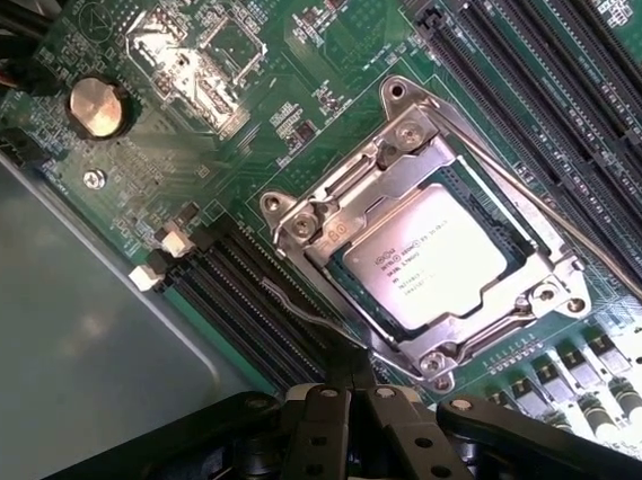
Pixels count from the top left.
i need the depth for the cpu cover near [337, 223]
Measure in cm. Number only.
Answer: 14.8
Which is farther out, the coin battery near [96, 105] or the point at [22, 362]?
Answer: point at [22, 362]
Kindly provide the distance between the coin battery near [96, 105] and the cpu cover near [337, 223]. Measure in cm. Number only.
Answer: 9.3
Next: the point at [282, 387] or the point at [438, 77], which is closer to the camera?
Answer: point at [438, 77]
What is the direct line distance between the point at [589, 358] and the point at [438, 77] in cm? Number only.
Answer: 11.1
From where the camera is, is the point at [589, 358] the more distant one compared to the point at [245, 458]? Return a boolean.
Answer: true
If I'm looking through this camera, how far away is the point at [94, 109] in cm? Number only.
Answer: 15.0
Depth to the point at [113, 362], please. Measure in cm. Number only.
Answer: 17.0
